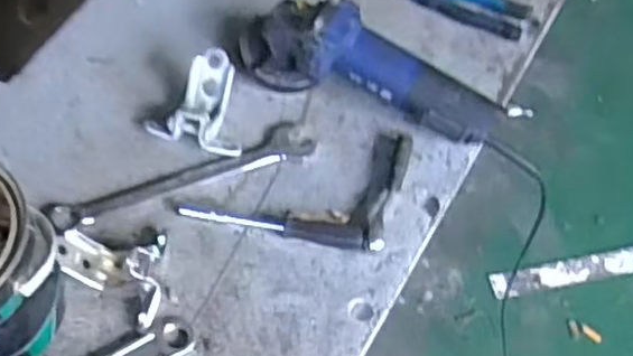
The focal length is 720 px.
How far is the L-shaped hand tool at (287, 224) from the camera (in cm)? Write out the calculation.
Opposite edges: (176, 215), (409, 135)
True span across the line of sight ≈ 26.3 cm
Span in the image = √((409 - 176)² + (215 - 135)²) = 246 px
Distance = focal length × true span / span in the image = 720 × 26.3 / 246 = 77.0 cm
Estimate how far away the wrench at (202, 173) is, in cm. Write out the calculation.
Opposite edges: (48, 218), (306, 135)
True span across the line of sight ≈ 29.0 cm
Span in the image = √((306 - 48)² + (218 - 135)²) = 271 px
Distance = focal length × true span / span in the image = 720 × 29.0 / 271 = 77.0 cm
